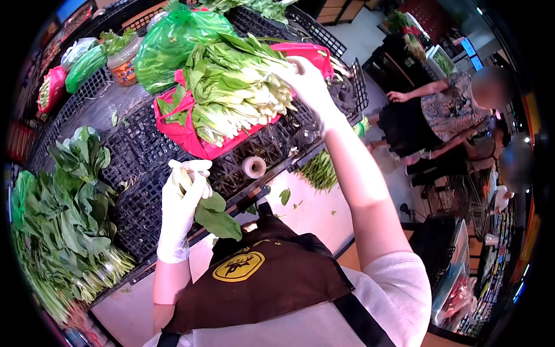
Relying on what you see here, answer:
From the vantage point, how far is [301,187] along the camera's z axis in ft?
4.570

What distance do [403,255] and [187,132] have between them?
49.9 cm

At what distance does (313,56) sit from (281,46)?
125mm

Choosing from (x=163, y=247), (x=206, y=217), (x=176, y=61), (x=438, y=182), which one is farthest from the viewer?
(x=438, y=182)

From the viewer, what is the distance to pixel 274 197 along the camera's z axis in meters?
1.343

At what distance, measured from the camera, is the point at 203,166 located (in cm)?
24.5

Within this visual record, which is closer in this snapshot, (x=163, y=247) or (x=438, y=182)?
(x=163, y=247)

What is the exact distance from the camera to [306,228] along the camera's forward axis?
1.324 metres

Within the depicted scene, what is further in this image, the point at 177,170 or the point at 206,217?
the point at 206,217

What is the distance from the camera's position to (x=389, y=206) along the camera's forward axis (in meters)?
0.244

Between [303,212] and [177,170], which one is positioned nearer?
[177,170]

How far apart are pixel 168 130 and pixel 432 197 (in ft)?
9.621

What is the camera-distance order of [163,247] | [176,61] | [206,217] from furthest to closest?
[176,61], [206,217], [163,247]

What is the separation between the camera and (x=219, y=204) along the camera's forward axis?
0.288m

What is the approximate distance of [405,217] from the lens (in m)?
1.515

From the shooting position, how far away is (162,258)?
22.1 centimetres

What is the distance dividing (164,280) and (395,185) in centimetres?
218.7

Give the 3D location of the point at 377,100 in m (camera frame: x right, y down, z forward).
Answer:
(1.281, -0.913, 1.830)

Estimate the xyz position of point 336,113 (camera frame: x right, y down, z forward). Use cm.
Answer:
(10.6, -10.3, 28.1)

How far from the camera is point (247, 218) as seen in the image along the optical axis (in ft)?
4.154

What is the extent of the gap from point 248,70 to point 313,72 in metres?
0.138

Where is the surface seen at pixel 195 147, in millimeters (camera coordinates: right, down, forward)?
(-206, -68, 430)

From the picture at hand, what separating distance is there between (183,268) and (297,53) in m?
0.689
